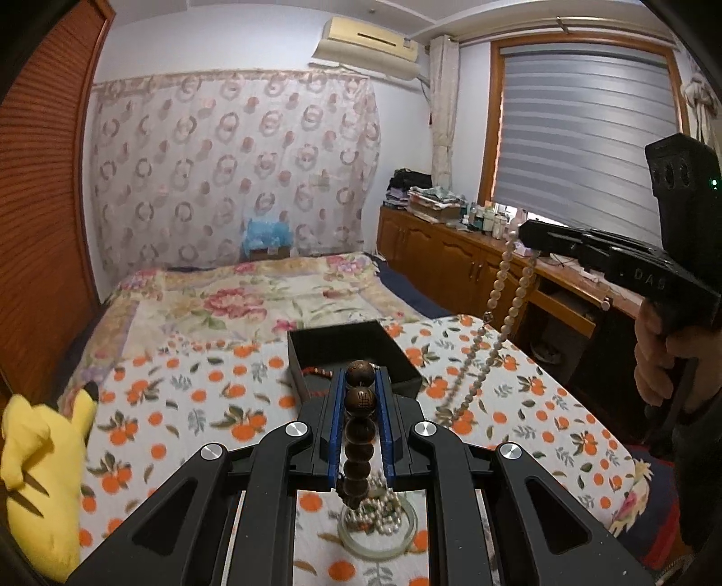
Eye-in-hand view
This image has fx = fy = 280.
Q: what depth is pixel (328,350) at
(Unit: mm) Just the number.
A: 380
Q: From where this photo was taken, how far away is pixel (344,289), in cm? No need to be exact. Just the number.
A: 128
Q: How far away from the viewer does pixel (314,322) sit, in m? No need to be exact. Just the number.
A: 1.00
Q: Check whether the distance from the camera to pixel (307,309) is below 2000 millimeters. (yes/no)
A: Yes.
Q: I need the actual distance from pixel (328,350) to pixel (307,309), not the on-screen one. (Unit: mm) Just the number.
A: 731
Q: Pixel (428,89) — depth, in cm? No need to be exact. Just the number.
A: 195
